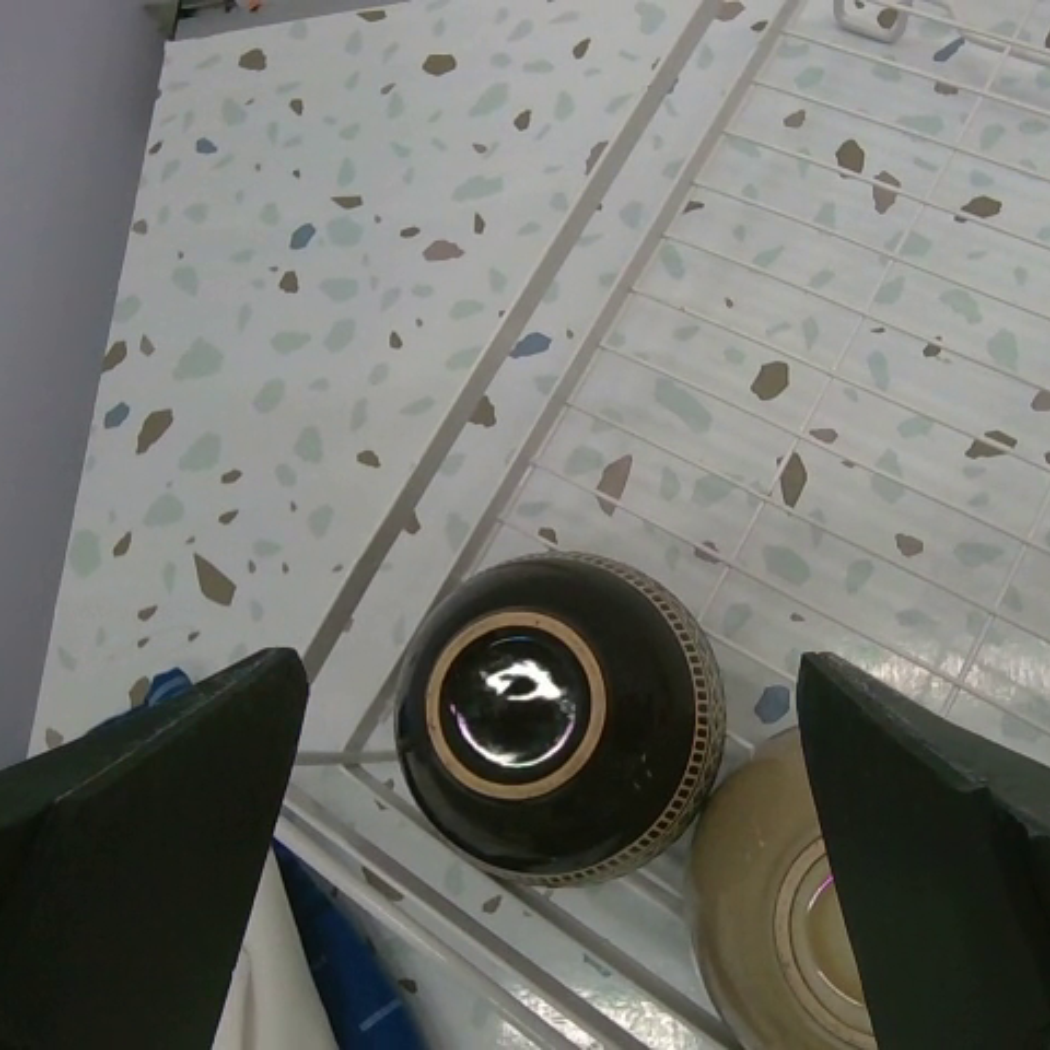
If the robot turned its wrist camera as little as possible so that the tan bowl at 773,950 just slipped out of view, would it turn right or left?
left

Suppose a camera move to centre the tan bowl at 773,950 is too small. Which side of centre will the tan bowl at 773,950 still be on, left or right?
right

